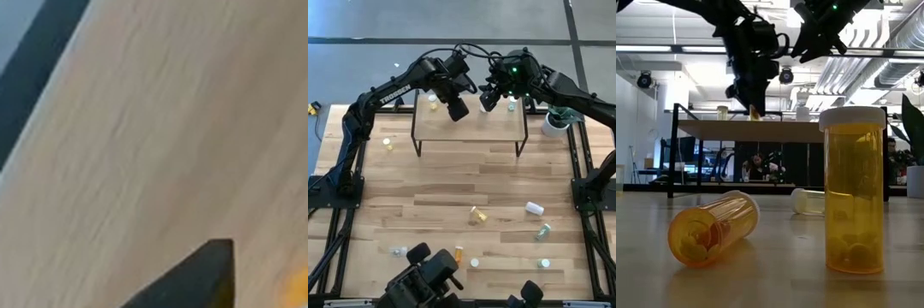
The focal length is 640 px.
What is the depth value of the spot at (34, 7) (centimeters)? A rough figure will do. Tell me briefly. Roughly 122cm.
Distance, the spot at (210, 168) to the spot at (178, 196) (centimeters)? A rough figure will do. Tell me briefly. Straight line: 1cm.
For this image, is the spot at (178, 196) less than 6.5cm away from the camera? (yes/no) no
